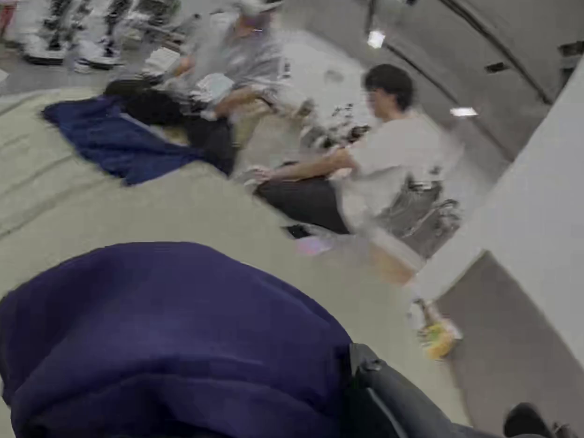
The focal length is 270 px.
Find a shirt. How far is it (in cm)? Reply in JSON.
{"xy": [406, 147], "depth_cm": 104.0}
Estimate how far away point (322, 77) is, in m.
7.388
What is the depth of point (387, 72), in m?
1.028
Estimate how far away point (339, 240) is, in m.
1.241
